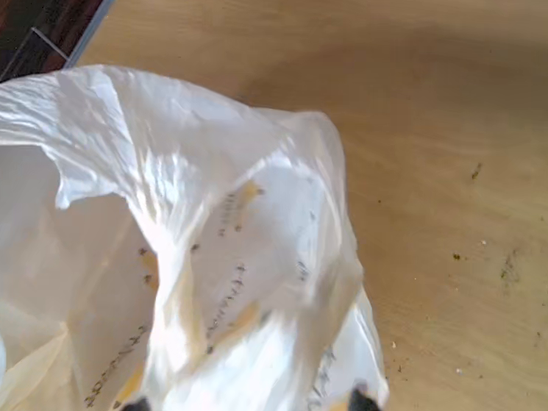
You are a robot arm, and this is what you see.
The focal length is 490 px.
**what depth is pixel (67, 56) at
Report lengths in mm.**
790 millimetres.

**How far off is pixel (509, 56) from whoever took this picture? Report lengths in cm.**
44.1 centimetres.

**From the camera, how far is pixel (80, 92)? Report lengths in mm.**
201 millimetres.

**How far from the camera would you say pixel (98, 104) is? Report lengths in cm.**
19.9 centimetres.

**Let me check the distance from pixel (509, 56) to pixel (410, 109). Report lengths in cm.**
9.2 centimetres.

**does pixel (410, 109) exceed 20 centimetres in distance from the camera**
Yes.

